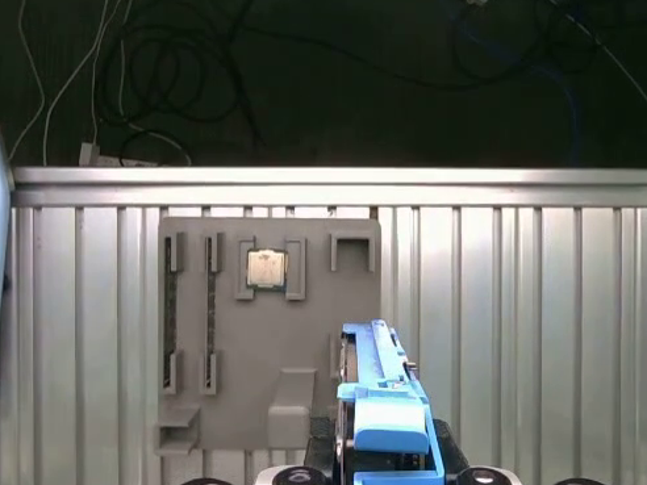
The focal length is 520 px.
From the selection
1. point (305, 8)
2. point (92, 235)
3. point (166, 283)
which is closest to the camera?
point (166, 283)

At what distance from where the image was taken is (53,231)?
0.504m

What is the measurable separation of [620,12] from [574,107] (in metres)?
0.280

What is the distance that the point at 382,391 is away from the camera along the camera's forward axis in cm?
13.7

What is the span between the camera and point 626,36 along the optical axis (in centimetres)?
132.2

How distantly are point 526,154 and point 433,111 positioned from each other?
0.272 m

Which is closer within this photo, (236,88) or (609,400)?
(609,400)

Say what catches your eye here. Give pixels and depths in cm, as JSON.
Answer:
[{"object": "ribbed silver table", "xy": [563, 314], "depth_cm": 49.6}, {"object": "plain grey tray", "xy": [267, 339], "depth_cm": 49.1}, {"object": "disk", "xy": [382, 398], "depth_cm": 13.2}]

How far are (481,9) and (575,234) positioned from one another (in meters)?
1.037

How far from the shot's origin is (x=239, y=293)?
0.482 m

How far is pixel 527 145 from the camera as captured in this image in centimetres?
133.7

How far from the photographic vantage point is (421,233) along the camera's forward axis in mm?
497

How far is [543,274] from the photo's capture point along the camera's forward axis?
1.627ft

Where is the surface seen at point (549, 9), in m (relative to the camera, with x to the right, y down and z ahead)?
(0.592, -0.611, 1.322)

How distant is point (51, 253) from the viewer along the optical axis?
1.654 feet

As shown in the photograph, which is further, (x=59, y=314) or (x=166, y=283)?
(x=59, y=314)

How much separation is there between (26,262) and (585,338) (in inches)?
21.38

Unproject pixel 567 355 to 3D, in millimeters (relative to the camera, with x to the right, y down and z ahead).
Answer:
(239, 111, 496)
